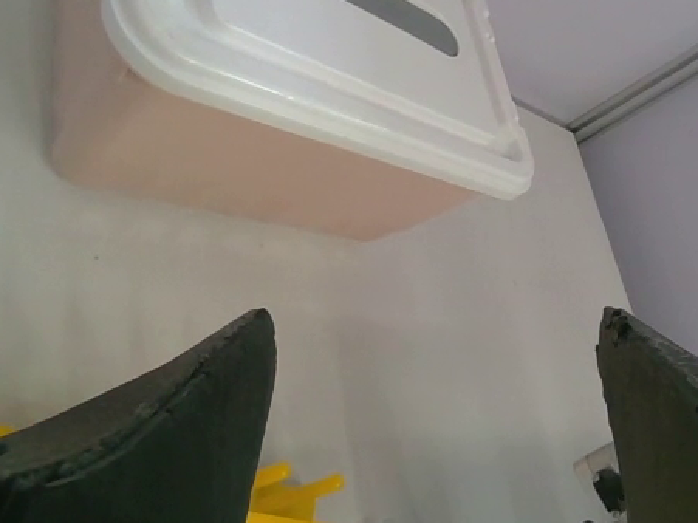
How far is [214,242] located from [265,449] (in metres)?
0.137

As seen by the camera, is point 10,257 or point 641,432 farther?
point 10,257

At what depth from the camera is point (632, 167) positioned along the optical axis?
0.889m

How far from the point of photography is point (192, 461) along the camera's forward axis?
104mm

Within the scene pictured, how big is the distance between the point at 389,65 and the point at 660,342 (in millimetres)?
299

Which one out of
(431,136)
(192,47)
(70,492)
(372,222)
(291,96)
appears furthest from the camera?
(372,222)

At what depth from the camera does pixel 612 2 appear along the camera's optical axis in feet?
2.350

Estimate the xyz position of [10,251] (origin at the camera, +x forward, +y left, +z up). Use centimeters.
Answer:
(36.8, 17.2, 0.6)

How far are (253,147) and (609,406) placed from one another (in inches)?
10.55

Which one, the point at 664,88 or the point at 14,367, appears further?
the point at 664,88

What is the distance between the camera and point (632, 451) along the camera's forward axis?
116 mm

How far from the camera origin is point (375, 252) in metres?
0.545

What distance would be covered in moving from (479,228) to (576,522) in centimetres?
28.8

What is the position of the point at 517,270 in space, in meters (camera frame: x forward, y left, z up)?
(0.673, -0.176, -0.009)

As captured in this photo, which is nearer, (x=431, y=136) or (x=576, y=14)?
(x=431, y=136)

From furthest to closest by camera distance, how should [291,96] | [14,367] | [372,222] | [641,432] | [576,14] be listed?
[576,14], [372,222], [14,367], [291,96], [641,432]

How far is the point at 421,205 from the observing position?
1.524 feet

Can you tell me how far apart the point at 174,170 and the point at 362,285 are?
0.614 ft

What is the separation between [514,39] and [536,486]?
1.628 feet

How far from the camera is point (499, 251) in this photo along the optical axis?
665 millimetres

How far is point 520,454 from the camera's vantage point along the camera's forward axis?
0.558 meters

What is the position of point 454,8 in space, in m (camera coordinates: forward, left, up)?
(0.467, -0.076, 0.182)

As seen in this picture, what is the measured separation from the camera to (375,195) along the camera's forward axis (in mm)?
442
